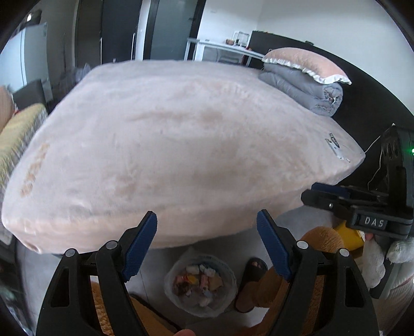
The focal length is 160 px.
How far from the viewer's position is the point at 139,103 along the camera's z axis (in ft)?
1.678

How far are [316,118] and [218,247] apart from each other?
3.215 feet

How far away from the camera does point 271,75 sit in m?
1.107

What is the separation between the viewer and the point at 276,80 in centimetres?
106.5

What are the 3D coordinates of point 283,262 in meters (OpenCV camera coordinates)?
(0.040, 0.047, 0.068)

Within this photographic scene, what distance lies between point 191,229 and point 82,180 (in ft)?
0.872

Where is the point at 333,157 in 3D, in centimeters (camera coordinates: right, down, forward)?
(58.0, -7.0, 56.8)

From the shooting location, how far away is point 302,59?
76.6cm

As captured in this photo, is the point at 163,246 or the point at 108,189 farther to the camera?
the point at 163,246

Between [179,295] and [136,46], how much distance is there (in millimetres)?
2465

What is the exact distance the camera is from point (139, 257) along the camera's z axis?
0.081 meters

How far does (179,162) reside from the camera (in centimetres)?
35.8

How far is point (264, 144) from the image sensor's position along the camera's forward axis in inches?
18.88

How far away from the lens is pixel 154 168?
332 millimetres

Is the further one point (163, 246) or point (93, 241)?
point (163, 246)

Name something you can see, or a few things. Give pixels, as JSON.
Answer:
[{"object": "clear plastic trash bag", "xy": [200, 286]}]

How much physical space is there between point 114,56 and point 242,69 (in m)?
1.593

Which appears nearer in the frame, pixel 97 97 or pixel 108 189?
pixel 108 189
